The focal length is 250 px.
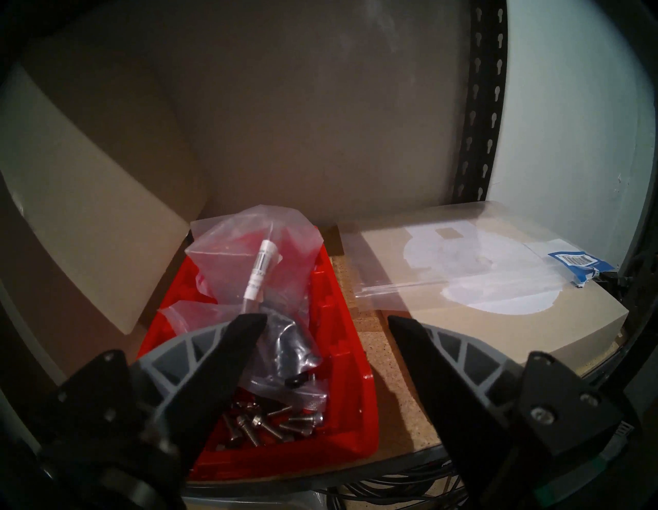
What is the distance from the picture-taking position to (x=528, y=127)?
1.225ft

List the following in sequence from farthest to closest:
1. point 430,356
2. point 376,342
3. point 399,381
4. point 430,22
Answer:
1. point 430,22
2. point 376,342
3. point 399,381
4. point 430,356

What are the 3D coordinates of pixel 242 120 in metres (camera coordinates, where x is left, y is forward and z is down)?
(0.109, 0.305, -0.170)

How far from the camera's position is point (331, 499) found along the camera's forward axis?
0.311m

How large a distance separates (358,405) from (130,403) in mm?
83

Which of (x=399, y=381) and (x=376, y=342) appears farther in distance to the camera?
(x=376, y=342)

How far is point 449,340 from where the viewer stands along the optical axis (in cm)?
8.9

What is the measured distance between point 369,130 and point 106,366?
1.214 feet

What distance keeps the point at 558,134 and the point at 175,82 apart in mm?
641

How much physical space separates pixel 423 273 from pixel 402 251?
1.51 inches

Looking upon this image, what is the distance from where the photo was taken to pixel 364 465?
123 millimetres

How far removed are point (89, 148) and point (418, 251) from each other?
253mm

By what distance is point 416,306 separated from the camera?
6.54 inches

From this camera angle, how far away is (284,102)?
30.4 centimetres

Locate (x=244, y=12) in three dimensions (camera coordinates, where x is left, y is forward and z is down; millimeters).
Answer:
(96, 237, -279)

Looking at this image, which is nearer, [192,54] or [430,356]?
[430,356]

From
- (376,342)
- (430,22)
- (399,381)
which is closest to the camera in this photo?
(399,381)

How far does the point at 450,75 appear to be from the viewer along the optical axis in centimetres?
31.5

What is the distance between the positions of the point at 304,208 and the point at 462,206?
225 millimetres

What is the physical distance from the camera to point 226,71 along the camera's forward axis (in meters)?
0.270

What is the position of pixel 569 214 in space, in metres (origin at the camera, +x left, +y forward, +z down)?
(-0.568, 0.491, -0.092)

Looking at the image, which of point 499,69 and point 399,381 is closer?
point 399,381

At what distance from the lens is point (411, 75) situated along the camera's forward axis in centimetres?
31.0
